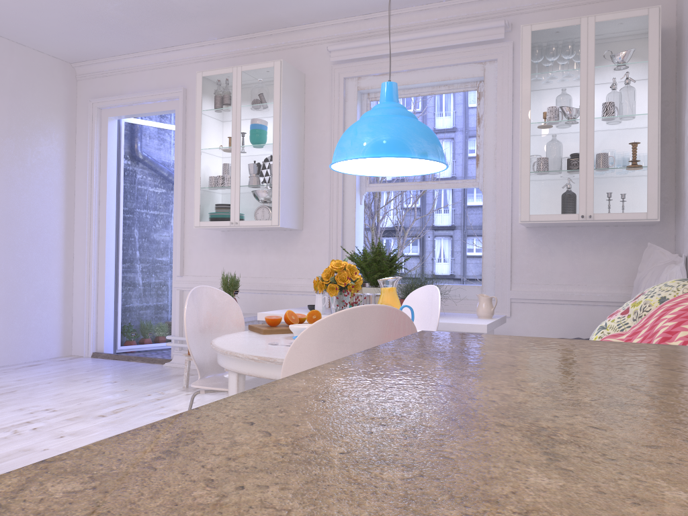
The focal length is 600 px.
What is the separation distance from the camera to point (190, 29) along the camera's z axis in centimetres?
508

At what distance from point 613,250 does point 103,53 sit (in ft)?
15.8

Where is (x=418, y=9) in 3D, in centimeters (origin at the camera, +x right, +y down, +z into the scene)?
(57, -190, 456)

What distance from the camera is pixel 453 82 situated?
181 inches

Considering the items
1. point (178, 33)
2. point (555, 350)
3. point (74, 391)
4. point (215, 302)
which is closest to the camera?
point (555, 350)

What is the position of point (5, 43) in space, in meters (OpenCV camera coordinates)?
(-3.02, -1.91, 5.31)

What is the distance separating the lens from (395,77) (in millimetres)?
4724

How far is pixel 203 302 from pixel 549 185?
2.37 metres

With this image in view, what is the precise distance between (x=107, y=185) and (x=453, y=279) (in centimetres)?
438

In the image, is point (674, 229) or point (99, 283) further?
point (99, 283)

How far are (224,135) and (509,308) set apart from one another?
2.62 metres

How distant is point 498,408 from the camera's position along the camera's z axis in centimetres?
43

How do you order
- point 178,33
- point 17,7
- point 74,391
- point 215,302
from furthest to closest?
point 178,33, point 17,7, point 74,391, point 215,302

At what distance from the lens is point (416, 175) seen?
3067 millimetres

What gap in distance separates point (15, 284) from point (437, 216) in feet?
16.4

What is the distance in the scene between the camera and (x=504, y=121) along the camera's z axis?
4.34 m

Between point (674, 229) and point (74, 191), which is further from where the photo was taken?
point (74, 191)

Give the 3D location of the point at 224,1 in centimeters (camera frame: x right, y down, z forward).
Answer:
(-91, -194, 452)

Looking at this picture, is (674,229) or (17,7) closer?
(674,229)

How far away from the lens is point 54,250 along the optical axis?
5.81 metres

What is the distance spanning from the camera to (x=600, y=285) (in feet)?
13.4

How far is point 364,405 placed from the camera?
427 millimetres

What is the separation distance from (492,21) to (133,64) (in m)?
3.42
